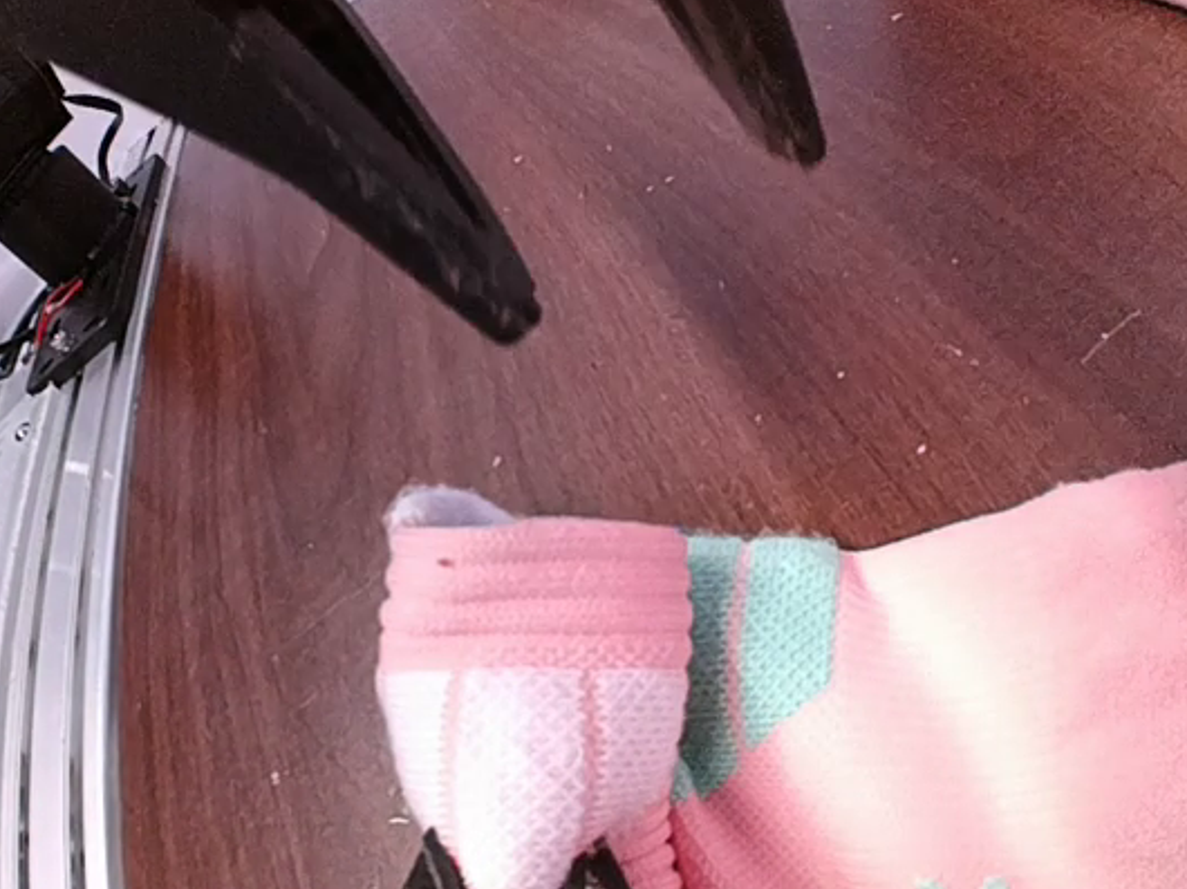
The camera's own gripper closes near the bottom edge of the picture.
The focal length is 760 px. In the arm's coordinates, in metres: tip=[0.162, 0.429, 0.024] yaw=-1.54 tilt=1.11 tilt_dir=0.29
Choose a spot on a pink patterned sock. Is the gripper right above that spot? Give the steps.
Pink patterned sock: pixel (914, 778)
Spot straight below the gripper: (518, 867)
Error right in the image ≈ 0.053 m
Error up in the image ≈ 0.004 m
Image right, in the arm's axes = (cos(yaw), sin(yaw)) = (cos(-1.54), sin(-1.54)) = (0.031, -1.000)
Image up, in the arm's axes = (-sin(yaw), cos(yaw)) = (1.000, 0.031)
Move = error right × image right + error up × image up = 0.053 × (0.031, -1.000) + 0.004 × (1.000, 0.031) = (0.006, -0.053) m
Target = tip + move = (0.162, 0.429) + (0.006, -0.053) = (0.168, 0.376) m
Length of the move = √(0.006² + (-0.053)²) = 0.053 m
Lined up (within 0.02 m)? 0.053 ≥ 0.02, so no
